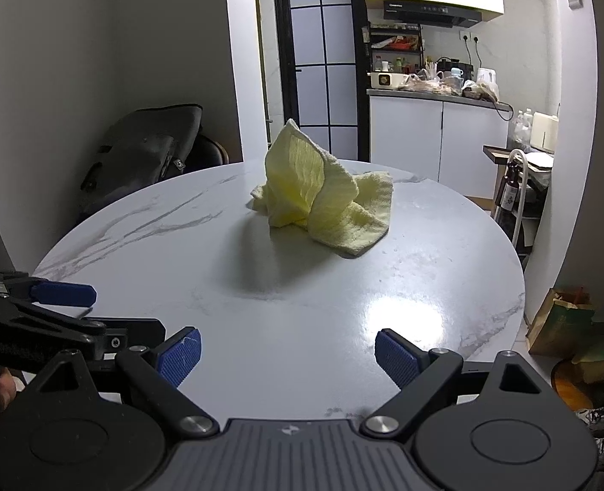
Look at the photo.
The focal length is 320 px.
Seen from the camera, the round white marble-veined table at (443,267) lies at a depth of 10.1 inches.
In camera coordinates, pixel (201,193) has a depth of 17.6 inches.
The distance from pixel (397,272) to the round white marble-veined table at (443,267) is 1.8 inches.
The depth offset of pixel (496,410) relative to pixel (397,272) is -7.8 inches.
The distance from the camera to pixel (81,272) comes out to 10.8 inches.
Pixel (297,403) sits 6.0 inches from the camera.
